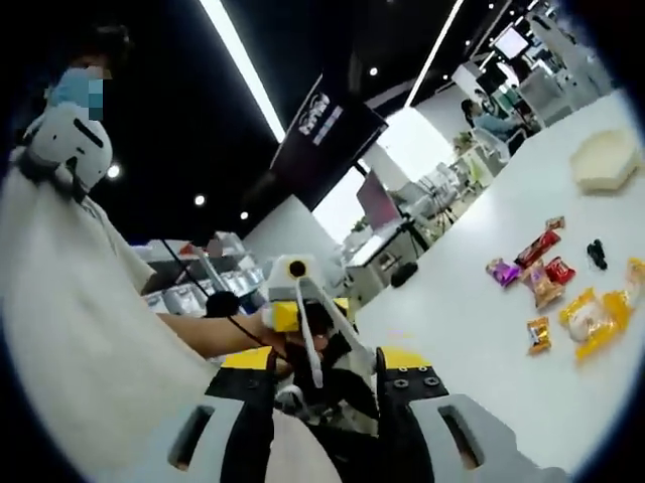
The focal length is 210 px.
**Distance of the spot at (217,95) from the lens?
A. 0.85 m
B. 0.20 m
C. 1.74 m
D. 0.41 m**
C

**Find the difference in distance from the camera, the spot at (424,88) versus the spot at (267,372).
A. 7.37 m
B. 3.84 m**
B

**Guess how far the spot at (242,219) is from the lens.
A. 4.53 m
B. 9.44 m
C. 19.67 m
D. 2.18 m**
A

